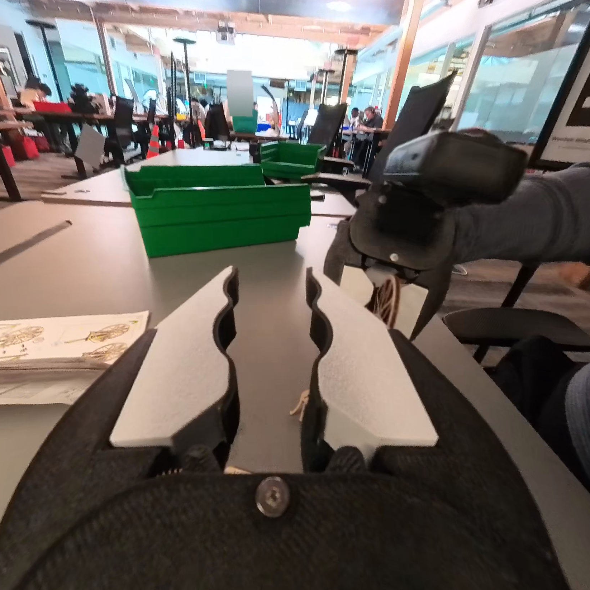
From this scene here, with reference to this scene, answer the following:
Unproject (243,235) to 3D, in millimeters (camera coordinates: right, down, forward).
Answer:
(-92, -101, 487)

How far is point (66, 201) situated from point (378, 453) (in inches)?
32.54

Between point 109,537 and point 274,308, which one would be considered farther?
point 274,308

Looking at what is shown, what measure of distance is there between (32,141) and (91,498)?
7021 millimetres

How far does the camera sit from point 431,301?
0.218 meters

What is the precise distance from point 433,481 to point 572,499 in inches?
8.84

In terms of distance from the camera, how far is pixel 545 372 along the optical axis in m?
0.363

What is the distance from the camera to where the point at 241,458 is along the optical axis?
19.0cm

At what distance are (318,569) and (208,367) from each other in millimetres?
50

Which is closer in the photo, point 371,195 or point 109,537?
point 109,537

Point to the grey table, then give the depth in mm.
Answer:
(89,276), 369 mm

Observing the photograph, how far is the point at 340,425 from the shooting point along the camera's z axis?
2.72 inches

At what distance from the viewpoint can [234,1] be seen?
15.069ft

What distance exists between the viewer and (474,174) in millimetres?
135

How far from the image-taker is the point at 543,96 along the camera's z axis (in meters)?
4.258

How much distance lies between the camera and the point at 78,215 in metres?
0.565

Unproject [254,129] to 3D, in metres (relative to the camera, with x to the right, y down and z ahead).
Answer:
(-0.551, -2.134, 3.737)

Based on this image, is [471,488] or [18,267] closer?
[471,488]
